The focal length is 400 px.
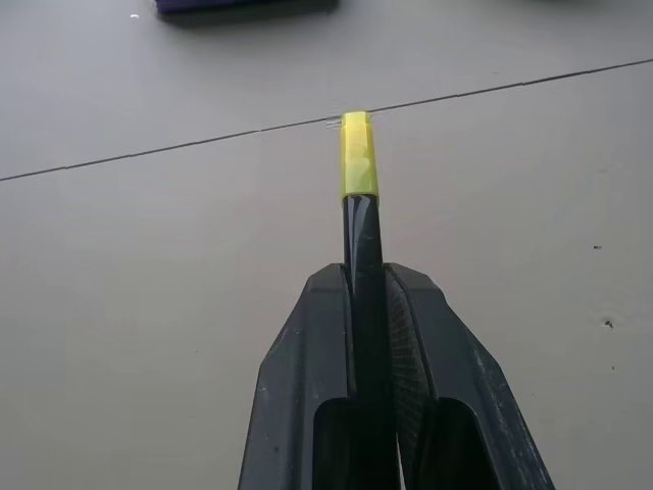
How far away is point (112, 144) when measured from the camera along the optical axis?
0.648 ft

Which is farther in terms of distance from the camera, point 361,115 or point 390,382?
point 361,115

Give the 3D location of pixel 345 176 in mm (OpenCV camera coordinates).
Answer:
(5, -19, 109)

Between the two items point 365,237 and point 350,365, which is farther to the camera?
point 365,237

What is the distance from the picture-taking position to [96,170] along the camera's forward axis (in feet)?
0.627

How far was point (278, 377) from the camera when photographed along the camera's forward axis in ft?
0.205

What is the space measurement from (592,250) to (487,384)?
0.494ft

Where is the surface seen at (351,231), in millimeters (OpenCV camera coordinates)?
(6, -4, 101)

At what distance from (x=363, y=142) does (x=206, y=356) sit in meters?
0.090

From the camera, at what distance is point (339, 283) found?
82mm

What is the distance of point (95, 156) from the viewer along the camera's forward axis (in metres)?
0.193

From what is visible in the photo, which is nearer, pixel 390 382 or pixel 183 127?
pixel 390 382

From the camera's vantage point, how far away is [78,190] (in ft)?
0.608

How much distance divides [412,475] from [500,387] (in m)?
0.020

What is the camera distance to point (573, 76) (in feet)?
0.816

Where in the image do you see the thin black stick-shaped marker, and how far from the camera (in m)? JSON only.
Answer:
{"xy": [363, 265], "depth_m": 0.093}

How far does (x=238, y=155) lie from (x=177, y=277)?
69 mm

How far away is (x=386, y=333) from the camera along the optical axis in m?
0.082
